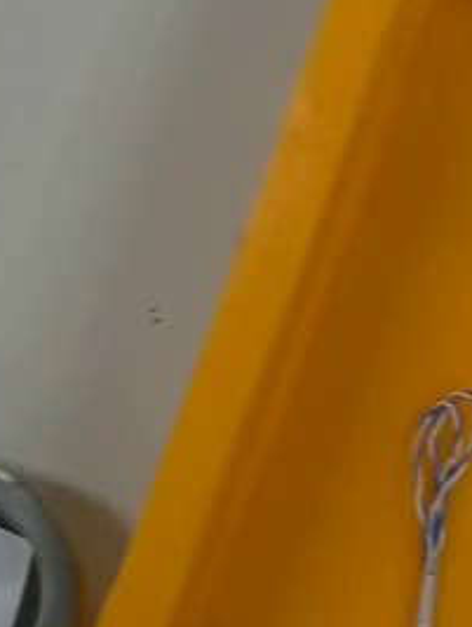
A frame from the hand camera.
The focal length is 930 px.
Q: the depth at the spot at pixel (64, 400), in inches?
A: 12.0 inches
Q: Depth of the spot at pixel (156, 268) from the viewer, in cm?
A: 30.4 centimetres
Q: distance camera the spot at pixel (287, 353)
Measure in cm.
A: 25.2 centimetres
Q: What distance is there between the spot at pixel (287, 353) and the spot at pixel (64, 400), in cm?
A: 8.9 centimetres
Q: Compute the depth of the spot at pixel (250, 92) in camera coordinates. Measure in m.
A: 0.303 metres
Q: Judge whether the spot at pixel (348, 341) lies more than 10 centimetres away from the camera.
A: yes
